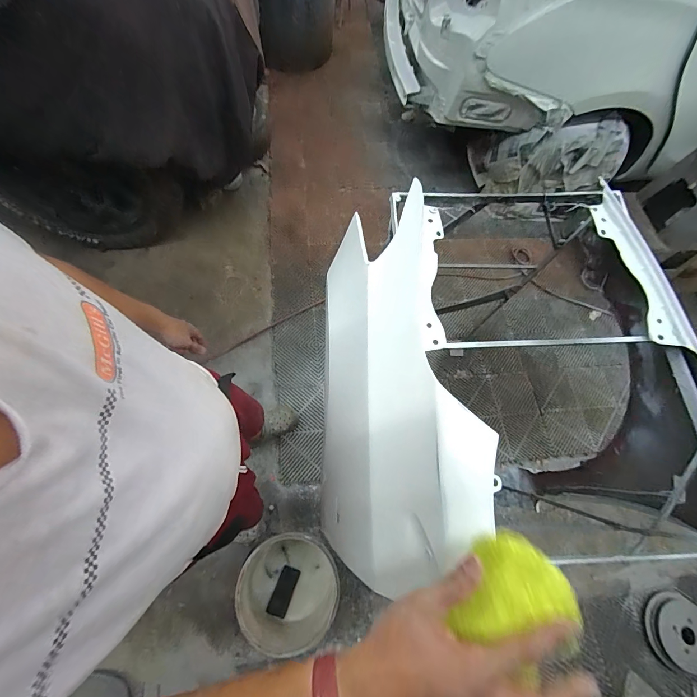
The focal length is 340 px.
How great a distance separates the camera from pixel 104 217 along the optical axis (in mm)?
1562

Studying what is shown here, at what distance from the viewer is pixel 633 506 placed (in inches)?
32.41

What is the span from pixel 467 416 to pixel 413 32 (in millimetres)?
1935

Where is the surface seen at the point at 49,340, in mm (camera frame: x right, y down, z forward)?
(-208, -6, 233)

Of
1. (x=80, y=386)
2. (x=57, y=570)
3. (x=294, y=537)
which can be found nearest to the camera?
(x=57, y=570)

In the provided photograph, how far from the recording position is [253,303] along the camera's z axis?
1.695 m

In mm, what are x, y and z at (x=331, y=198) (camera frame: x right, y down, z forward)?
(-99, -896, 2004)

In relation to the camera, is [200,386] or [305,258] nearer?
[200,386]

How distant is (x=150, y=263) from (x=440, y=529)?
68.03 inches

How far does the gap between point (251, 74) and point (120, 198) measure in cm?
78.5

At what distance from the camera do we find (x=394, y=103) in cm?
233.9

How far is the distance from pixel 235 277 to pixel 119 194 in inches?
22.99

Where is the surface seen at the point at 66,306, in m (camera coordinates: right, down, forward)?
(-0.219, -0.033, 0.261)

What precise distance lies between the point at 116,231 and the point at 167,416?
170.3 cm

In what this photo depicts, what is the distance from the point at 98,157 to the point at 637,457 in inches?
80.54

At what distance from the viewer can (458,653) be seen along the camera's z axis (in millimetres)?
265

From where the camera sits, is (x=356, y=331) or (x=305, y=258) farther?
(x=305, y=258)

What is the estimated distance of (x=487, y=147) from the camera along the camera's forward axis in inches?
72.25

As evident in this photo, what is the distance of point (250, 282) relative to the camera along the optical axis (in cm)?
174.3

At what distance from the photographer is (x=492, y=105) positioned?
1491 mm

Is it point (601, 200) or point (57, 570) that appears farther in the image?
point (601, 200)

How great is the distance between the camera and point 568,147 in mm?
1619

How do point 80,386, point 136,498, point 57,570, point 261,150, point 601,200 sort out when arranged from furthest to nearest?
1. point 261,150
2. point 601,200
3. point 136,498
4. point 80,386
5. point 57,570
